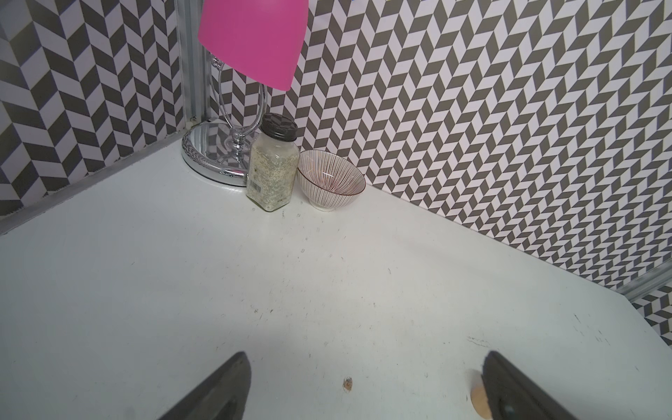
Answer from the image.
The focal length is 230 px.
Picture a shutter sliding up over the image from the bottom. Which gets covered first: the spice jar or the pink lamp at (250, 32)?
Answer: The spice jar
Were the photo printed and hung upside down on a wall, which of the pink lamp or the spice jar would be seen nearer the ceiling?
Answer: The spice jar
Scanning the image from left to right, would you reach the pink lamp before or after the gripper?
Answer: Before
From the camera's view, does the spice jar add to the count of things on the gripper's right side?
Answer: No
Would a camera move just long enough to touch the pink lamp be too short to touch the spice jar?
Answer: Yes
